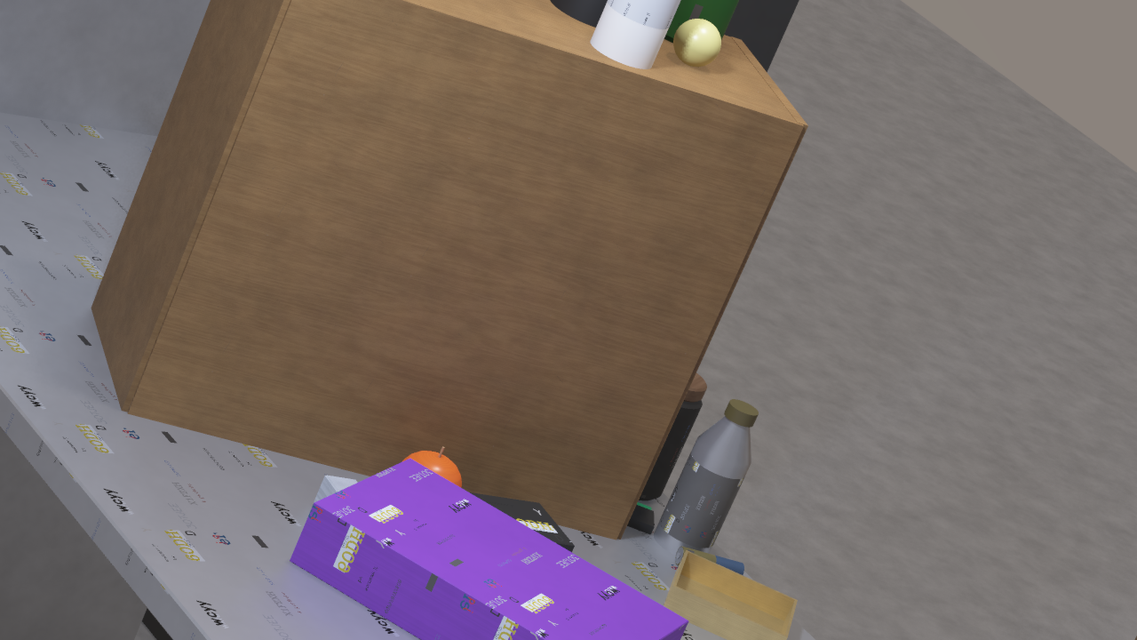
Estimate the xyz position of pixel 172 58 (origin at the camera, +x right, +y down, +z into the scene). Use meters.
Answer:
(-0.425, -0.281, 3.879)

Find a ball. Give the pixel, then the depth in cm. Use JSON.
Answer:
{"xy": [697, 43], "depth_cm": 327.1}

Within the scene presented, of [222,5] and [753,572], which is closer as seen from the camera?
[222,5]

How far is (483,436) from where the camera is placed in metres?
3.325

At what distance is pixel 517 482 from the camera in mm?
3355

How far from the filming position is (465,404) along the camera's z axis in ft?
10.846

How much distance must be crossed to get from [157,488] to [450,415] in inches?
12.62

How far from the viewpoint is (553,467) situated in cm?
335.8

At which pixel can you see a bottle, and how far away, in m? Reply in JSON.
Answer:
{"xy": [709, 482], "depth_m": 3.406}

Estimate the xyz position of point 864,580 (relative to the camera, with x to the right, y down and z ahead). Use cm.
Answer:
(46.4, 40.7, 566.7)

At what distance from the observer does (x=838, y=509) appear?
19.361 ft

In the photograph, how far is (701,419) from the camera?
237.38 inches

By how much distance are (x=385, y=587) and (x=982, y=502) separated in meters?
3.276

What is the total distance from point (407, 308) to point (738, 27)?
1180 millimetres

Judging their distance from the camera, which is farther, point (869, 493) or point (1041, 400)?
point (1041, 400)

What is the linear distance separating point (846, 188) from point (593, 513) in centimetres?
431.4

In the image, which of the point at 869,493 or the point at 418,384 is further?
the point at 869,493

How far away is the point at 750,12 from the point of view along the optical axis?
4321mm

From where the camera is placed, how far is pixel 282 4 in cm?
309.6
